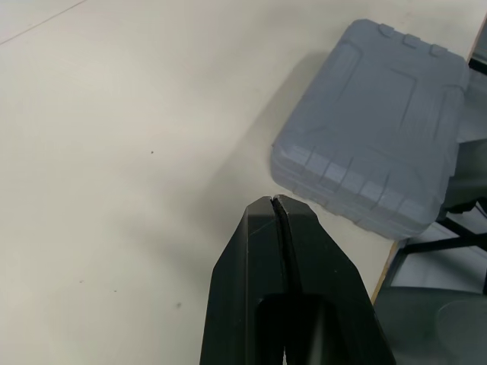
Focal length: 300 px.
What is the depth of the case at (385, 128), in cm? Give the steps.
Physical size ~ 11.9 cm
Edge pixels: (306, 89), (455, 164)
Size in pixels = sqrt((455 - 306)**2 + (164 - 89)**2) = 167 px
Distance from the camera = focal length * physical size / size in pixels = 300 * 11.9 / 167 = 21.4 cm
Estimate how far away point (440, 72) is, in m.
0.26
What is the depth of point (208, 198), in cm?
22.0
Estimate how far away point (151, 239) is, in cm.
20.3
